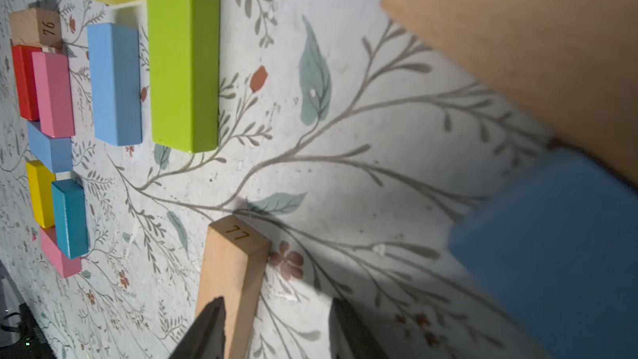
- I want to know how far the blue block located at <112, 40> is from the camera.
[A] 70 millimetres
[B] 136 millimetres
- [B]
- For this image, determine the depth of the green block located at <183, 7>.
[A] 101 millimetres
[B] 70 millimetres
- [A]
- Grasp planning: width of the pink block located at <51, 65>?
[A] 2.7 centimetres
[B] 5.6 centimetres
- [A]
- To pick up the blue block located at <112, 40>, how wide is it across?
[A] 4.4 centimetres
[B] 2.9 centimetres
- [B]
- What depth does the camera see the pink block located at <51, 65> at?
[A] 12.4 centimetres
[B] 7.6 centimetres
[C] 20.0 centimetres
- [C]
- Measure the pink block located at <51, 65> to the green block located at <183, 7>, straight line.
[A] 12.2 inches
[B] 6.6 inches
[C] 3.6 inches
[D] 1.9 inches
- [B]
